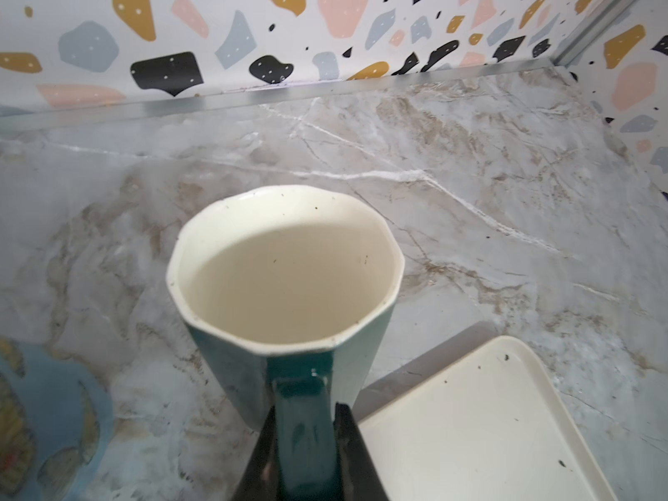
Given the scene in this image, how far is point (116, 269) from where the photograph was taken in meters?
0.18

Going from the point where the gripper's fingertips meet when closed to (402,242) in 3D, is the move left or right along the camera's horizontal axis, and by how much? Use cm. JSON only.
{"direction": "right", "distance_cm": 7.1}

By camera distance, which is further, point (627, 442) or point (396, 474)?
point (627, 442)

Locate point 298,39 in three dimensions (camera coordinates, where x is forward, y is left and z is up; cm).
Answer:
(28.9, 3.7, 19.7)

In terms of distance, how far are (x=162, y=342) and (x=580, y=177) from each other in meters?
0.52

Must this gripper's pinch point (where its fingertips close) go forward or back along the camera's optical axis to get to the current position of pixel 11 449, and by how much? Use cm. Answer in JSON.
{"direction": "back", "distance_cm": 1.7}

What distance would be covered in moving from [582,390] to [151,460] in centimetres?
36.0

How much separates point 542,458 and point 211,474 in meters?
0.25

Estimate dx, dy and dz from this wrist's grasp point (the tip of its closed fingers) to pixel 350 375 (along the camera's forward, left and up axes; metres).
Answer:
(0.001, -0.012, 0.016)

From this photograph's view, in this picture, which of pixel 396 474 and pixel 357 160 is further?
pixel 357 160

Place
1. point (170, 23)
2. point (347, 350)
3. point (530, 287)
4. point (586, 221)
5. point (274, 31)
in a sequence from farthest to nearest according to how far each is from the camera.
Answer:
point (586, 221)
point (530, 287)
point (274, 31)
point (170, 23)
point (347, 350)

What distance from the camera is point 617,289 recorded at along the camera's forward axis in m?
0.35

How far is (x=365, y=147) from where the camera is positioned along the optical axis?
29.9cm

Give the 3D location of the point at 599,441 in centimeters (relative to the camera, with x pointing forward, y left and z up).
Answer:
(26.0, -23.5, -15.9)

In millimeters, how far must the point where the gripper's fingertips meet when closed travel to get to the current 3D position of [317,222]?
78

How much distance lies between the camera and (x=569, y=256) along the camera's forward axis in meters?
0.34

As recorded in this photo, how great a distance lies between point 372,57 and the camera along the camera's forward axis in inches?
14.03

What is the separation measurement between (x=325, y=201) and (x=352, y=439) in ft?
0.29

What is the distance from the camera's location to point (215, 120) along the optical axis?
25.1 centimetres

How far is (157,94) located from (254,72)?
0.10 meters

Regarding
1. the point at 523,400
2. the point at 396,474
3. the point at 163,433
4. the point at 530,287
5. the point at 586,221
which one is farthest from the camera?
the point at 586,221

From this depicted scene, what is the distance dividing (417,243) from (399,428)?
149mm

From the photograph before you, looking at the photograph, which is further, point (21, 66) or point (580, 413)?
point (580, 413)

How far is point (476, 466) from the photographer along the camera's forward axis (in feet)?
0.69

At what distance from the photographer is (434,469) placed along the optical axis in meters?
0.20

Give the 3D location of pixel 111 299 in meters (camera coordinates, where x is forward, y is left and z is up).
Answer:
(0.173, 0.146, -0.030)

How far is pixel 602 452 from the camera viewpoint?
25.7 cm
